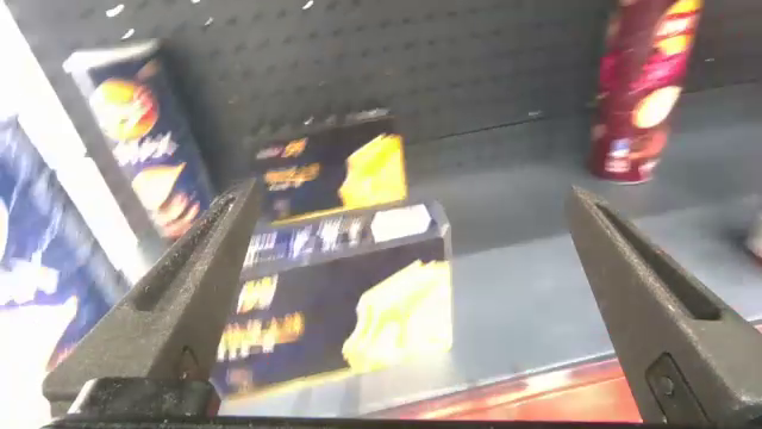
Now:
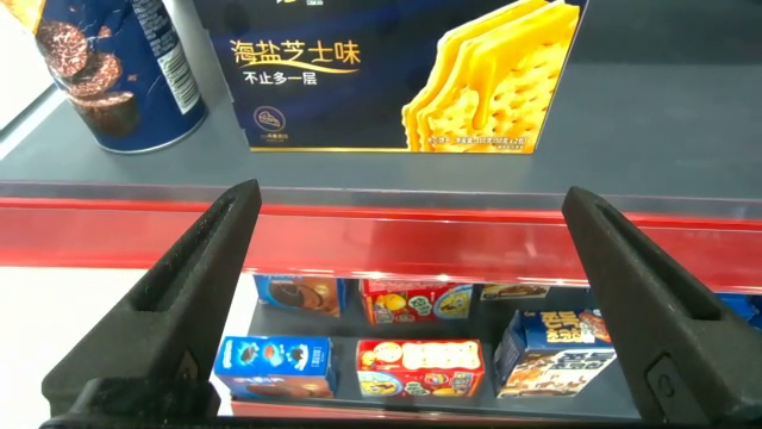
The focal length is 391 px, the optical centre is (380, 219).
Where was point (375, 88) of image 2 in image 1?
[318, 339]
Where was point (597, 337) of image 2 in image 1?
out of view
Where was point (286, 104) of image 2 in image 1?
[250, 365]
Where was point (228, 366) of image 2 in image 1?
out of view
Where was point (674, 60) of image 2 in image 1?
[534, 236]
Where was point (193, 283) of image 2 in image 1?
on the gripper
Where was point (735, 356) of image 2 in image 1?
on the gripper
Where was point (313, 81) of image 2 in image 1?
[270, 346]
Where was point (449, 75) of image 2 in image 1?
[371, 319]
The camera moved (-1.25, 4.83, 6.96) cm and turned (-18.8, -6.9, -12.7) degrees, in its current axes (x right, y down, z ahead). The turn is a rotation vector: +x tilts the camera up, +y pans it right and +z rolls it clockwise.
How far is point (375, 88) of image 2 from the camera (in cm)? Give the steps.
In image 1: (318, 339)
Lens distortion: small
Without the rotation = (318, 339) rotated by (18.8, 6.9, 12.7) degrees = (357, 197)
Parallax in y = 197 - 88 = 109 px
Pixels from centre = 197 - 219 = -22 px
Depth = (focal length · move down - pixels from centre · move ahead) / parallax = (391 · 4.83 - (-22) · 6.96) / 109 = (1888.53 - (-153.12)) / 109 = 2041.65 / 109 = 18.7 cm
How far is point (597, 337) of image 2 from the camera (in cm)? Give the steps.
In image 1: out of view, so can't triangulate
Estimated depth ≈ 39.4 cm
